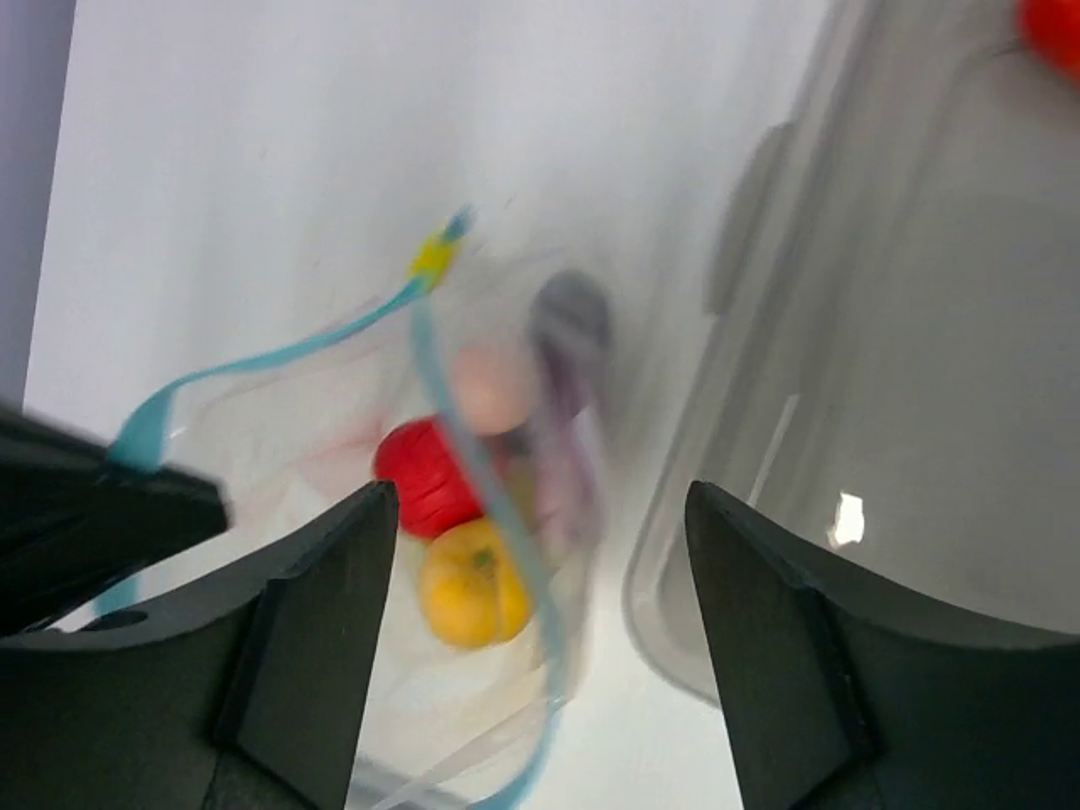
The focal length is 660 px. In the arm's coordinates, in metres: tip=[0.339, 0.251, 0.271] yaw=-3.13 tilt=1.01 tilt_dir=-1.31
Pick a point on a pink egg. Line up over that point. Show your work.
Pink egg: pixel (490, 378)
Spot straight below the gripper: (706, 481)
Offset right in the image ≈ -0.088 m
Offset up in the image ≈ 0.052 m
Image right, in the arm's axes = (cos(yaw), sin(yaw)) = (cos(-3.13), sin(-3.13)) = (-1.000, -0.012)
Image up, in the arm's axes = (-sin(yaw), cos(yaw)) = (0.012, -1.000)
Move = offset right · image right + offset up · image up = -0.088 · (-1.000, -0.012) + 0.052 · (0.012, -1.000) = (0.089, -0.051) m
Target = tip + move = (0.339, 0.251) + (0.089, -0.051) = (0.428, 0.200) m
Length of the move = √(0.089² + (-0.051)²) = 0.103 m
Already lined up (within 0.02 m)? 0.103 ≥ 0.02, so no
